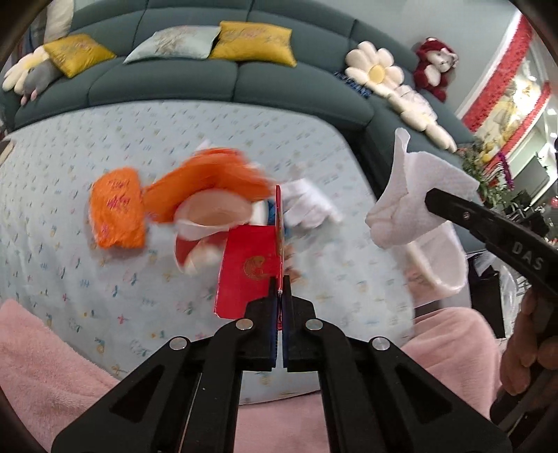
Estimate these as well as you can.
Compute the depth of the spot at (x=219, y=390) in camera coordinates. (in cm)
About 4.6 centimetres from the camera.

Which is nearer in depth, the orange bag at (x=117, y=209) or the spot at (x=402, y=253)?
Closer: the orange bag at (x=117, y=209)

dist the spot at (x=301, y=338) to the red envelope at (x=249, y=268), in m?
Just about 0.087 metres.

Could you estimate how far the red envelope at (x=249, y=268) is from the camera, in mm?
156 millimetres, roughly.

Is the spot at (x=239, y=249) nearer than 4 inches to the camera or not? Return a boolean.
false

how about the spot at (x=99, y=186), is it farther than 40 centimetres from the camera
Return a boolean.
false

